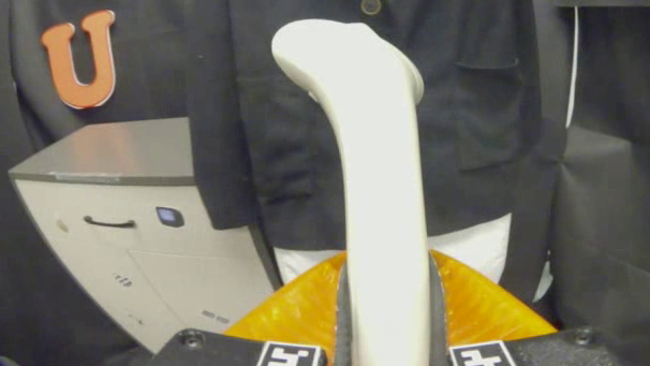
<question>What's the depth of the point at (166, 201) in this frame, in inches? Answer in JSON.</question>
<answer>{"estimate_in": 18.1}</answer>
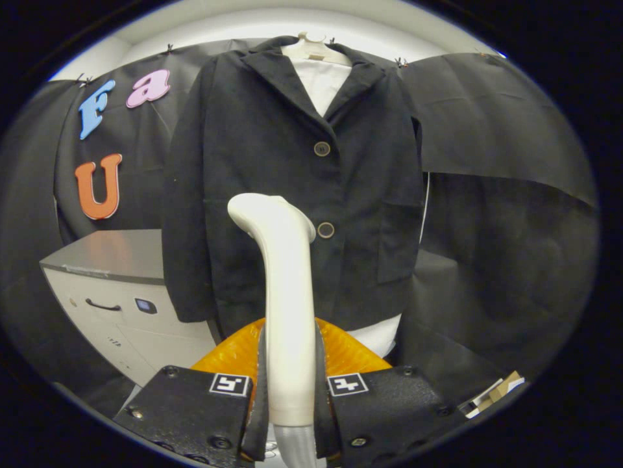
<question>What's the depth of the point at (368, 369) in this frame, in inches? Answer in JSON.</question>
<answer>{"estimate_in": 2.9}</answer>
